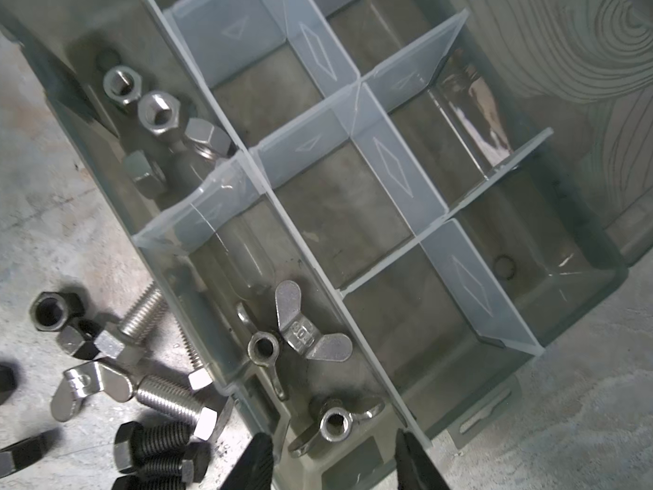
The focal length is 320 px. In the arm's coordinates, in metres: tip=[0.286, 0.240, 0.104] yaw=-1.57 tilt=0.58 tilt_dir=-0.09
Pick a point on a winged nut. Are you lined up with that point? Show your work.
Winged nut: at (334, 424)
Where the gripper would land: (316, 378)
Error right in the picture ≈ 0.010 m
Error up in the picture ≈ -0.022 m
Picture right, in the arm's axes = (cos(yaw), sin(yaw)) = (cos(-1.57), sin(-1.57)) = (0.001, -1.000)
Picture up, in the arm's axes = (-sin(yaw), cos(yaw)) = (1.000, 0.001)
Move = error right × picture right + error up × picture up = 0.010 × (0.001, -1.000) + (-0.022) × (1.000, 0.001) = (-0.022, -0.010) m
New position = tip + move = (0.286, 0.240) + (-0.022, -0.010) = (0.264, 0.230) m
Distance to move = √((-0.022)² + (-0.010)²) = 0.024 m
Lined up (within 0.02 m)? 0.024 ≥ 0.02, so no
